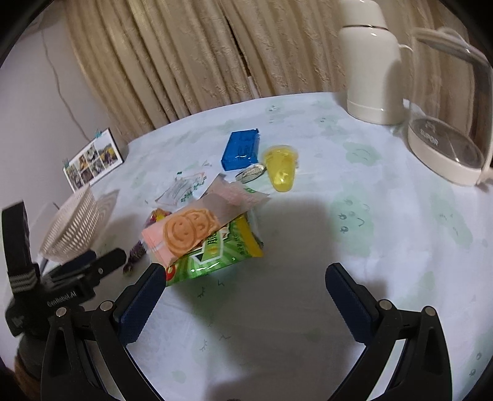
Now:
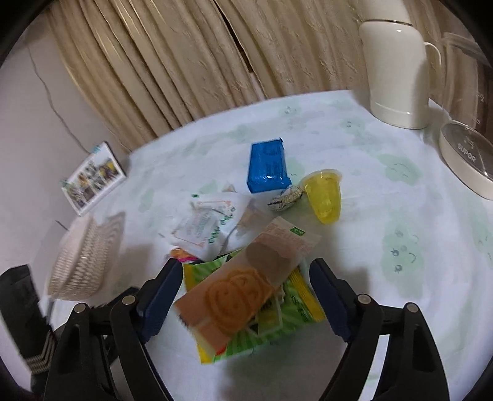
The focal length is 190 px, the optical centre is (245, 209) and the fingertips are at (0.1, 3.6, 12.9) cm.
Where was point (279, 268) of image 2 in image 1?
[226, 211]
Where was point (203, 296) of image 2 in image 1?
[163, 226]
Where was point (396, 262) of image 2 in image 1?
[342, 224]
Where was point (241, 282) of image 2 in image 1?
[194, 217]
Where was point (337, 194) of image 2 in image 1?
[292, 168]
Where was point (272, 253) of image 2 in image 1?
[223, 200]
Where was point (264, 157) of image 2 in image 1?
[239, 141]
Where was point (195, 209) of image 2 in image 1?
[176, 181]
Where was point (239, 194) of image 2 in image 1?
[213, 168]
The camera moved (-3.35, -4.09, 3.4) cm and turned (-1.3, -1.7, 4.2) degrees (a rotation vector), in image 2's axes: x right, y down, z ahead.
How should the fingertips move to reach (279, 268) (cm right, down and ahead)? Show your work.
In image 1: (226, 211)
Lens distortion: small
Corrected for the turn = (226, 211) rotated by (1.3, 1.7, -4.2) degrees = (232, 208)
Disparity in y = 208 − 268 = -60 px
Pixels from centre = 208 − 209 = -1 px
Depth = (focal length × move down − pixels from centre × move ahead) / disparity = (190 × (-4.09) − (-1) × 3.4) / (-60) = (-777.1 − (-3.4)) / (-60) = -773.7 / (-60) = 12.9 cm
Right of the camera ≈ 2.4 cm
Down from the camera ≈ 4.2 cm
Offset = (right, down, depth) − fingertips = (2.4, 4.2, 12.9) − (0.1, 3.6, 12.9) = (2.3, 0.6, 0.0) cm
Is that point where the fingertips would close? maybe
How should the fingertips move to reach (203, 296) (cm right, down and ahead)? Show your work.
In image 1: (163, 226)
Lens distortion: too large to triangulate
Estimated depth ≈ 11.0 cm
Right of the camera ≈ -2.7 cm
Down from the camera ≈ 5.6 cm
Offset = (right, down, depth) − fingertips = (-2.7, 5.6, 11.0) − (0.1, 3.6, 12.9) = (-2.8, 2.0, -1.9) cm
Is that point where the fingertips would close? maybe
